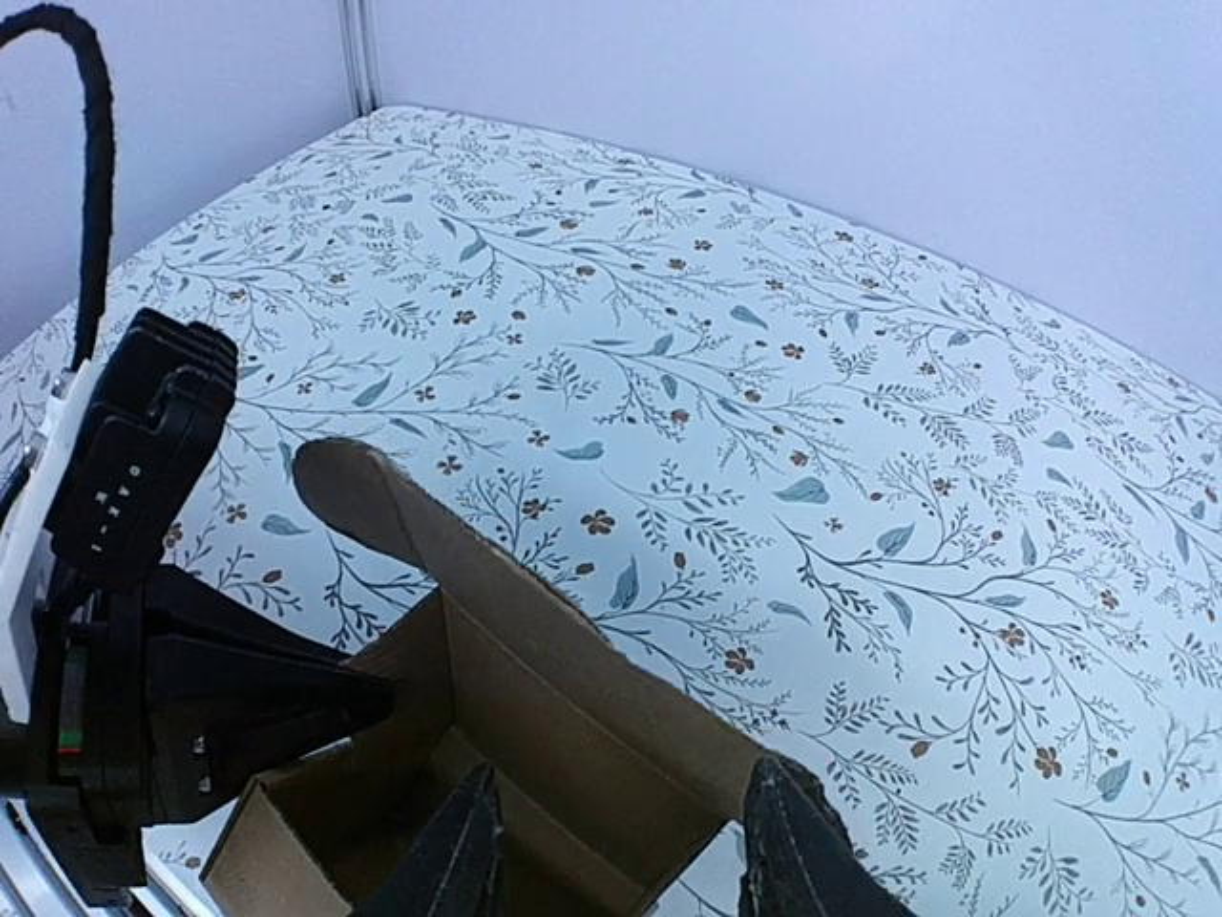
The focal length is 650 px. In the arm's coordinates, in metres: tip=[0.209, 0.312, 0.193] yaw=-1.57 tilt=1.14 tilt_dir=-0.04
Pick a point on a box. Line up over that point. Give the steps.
Box: pixel (621, 774)
Where the gripper would land: (583, 862)
Error right in the image ≈ 0.008 m
Error up in the image ≈ 0.021 m
Image right, in the arm's axes = (cos(yaw), sin(yaw)) = (cos(-1.57), sin(-1.57)) = (0.001, -1.000)
Image up, in the arm's axes = (-sin(yaw), cos(yaw)) = (1.000, 0.001)
Move = error right · image right + error up · image up = 0.008 · (0.001, -1.000) + 0.021 · (1.000, 0.001) = (0.021, -0.008) m
Target = tip + move = (0.209, 0.312) + (0.021, -0.008) = (0.230, 0.304) m
Distance to move = √(0.021² + (-0.008)²) = 0.022 m
Already lined up (within 0.02 m)? 0.022 ≥ 0.02, so no
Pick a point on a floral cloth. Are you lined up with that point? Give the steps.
Floral cloth: pixel (902, 516)
Where the gripper would land: (583, 862)
Error right in the image ≈ 0.187 m
Error up in the image ≈ 0.183 m
Image right, in the arm's axes = (cos(yaw), sin(yaw)) = (cos(-1.57), sin(-1.57)) = (0.001, -1.000)
Image up, in the arm's axes = (-sin(yaw), cos(yaw)) = (1.000, 0.001)
Move = error right · image right + error up · image up = 0.187 · (0.001, -1.000) + 0.183 · (1.000, 0.001) = (0.183, -0.187) m
Target = tip + move = (0.209, 0.312) + (0.183, -0.187) = (0.392, 0.125) m
Distance to move = √(0.183² + (-0.187)²) = 0.262 m
Lined up (within 0.02 m)? 0.262 ≥ 0.02, so no
